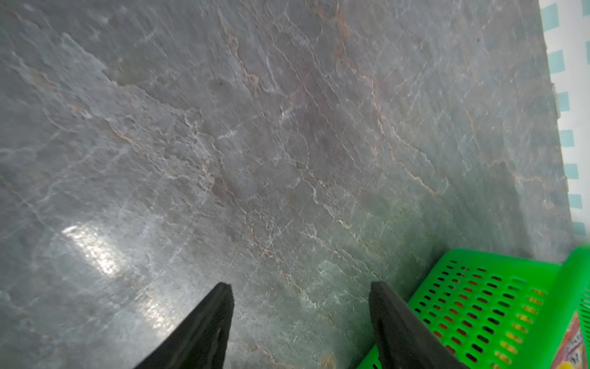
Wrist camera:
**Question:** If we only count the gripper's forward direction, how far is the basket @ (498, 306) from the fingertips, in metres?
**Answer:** ~0.031 metres

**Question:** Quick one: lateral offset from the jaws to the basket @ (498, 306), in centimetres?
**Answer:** 14.5 centimetres to the right

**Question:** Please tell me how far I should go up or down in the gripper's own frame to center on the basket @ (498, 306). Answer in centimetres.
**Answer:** 5.6 centimetres down

